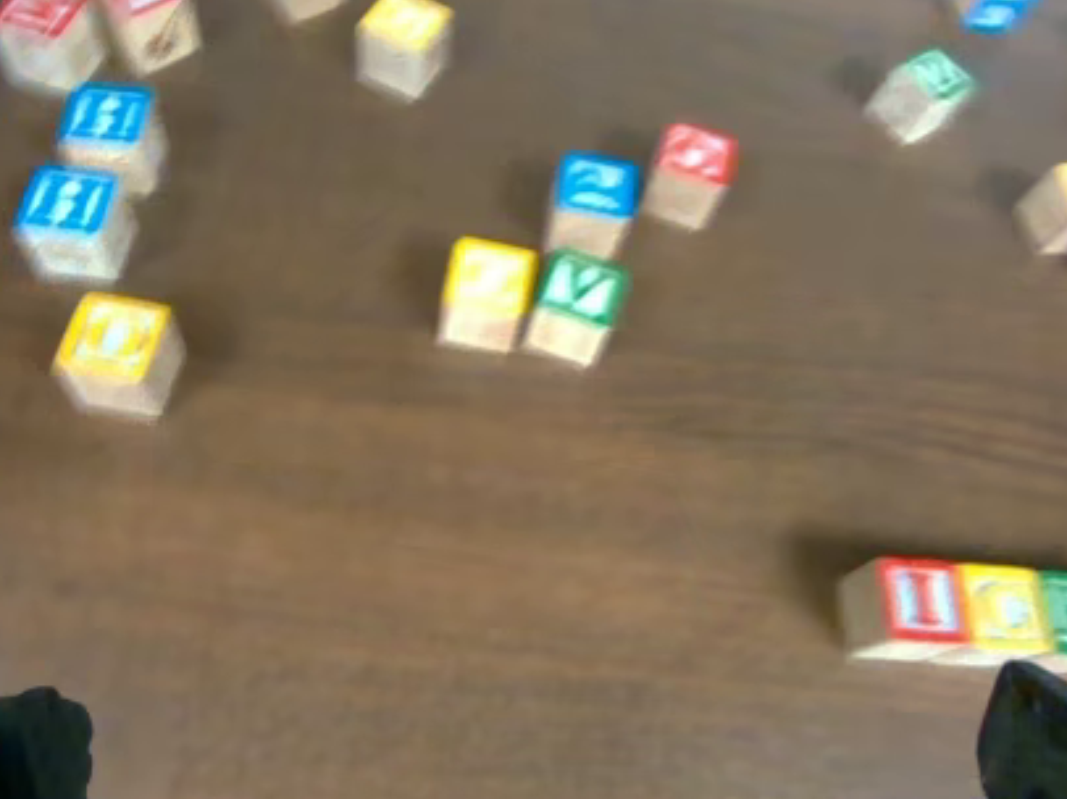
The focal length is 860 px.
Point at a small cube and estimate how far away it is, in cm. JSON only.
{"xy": [697, 156], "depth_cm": 37.2}
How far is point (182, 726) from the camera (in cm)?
27.3
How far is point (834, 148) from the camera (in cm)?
43.1
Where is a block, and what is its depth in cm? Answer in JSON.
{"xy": [43, 32], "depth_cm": 34.9}
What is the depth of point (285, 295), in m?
0.35
